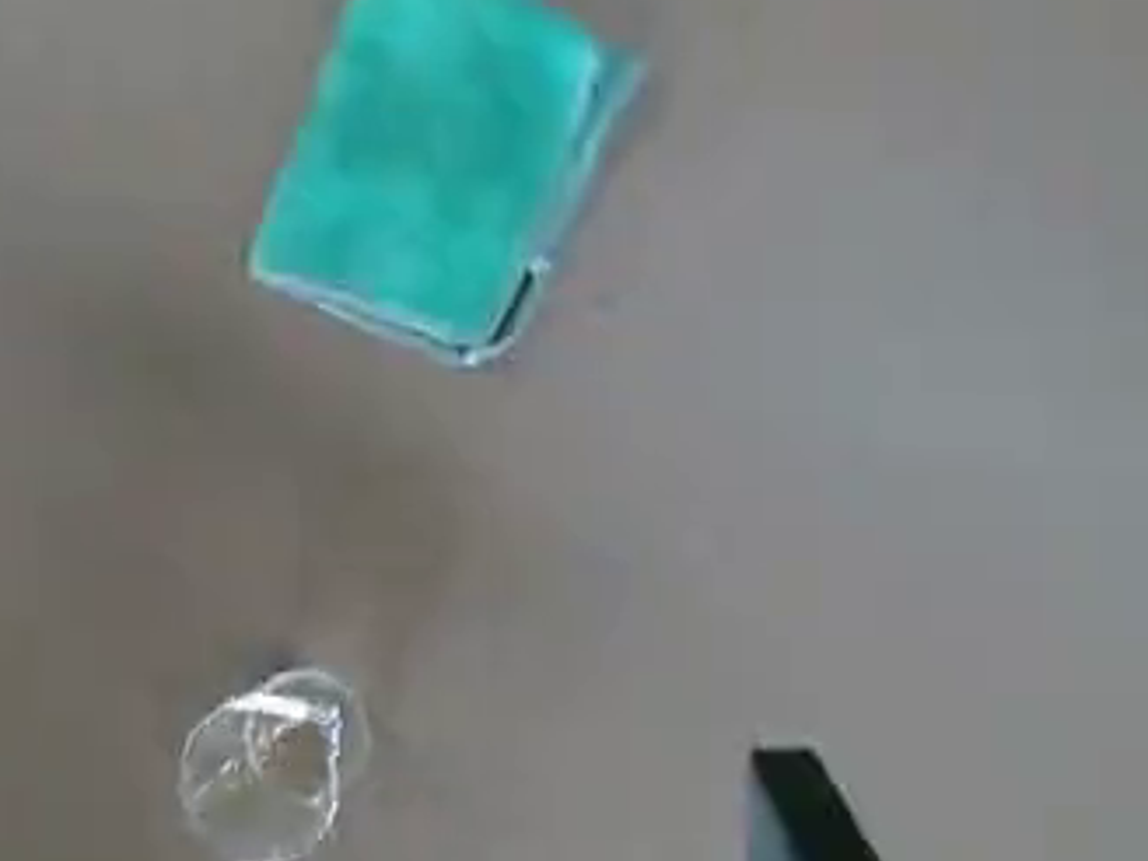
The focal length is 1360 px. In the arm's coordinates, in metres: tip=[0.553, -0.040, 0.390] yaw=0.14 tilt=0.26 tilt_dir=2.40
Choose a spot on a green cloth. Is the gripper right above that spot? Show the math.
Green cloth: pixel (467, 106)
Spot straight below the gripper: (586, 504)
Error right in the image ~ -0.043 m
Error up in the image ~ 0.156 m
Image right, in the arm's axes = (cos(yaw), sin(yaw)) = (cos(0.14), sin(0.14)) = (0.990, 0.140)
Image up, in the arm's axes = (-sin(yaw), cos(yaw)) = (-0.140, 0.990)
Move = error right * image right + error up * image up = -0.043 * (0.990, 0.140) + 0.156 * (-0.140, 0.990) = (-0.064, 0.148) m
Target = tip + move = (0.553, -0.040) + (-0.064, 0.148) = (0.489, 0.108) m
Length of the move = sqrt((-0.064)**2 + 0.148**2) = 0.161 m
Lined up (within 0.02 m)? 0.161 >= 0.02, so no
